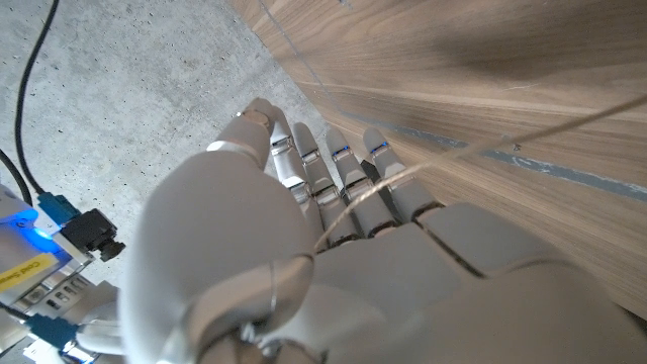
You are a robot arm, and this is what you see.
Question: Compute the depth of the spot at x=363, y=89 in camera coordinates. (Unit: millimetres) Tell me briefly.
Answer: Along the camera's viewing axis, the spot at x=363, y=89 is 406 mm out.

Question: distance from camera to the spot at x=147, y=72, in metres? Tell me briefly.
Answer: The spot at x=147, y=72 appears at a camera distance of 0.595 m.

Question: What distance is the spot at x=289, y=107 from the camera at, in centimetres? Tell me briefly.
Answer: The spot at x=289, y=107 is at a depth of 77.3 cm.

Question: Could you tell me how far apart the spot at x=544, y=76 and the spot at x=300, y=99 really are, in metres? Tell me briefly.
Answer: A string stretched from the spot at x=544, y=76 to the spot at x=300, y=99 would measure 0.686 m.

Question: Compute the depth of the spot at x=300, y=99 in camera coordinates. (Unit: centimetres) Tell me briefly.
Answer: The spot at x=300, y=99 has a depth from the camera of 77.9 cm.

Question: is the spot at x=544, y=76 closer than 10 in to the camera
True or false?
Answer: true

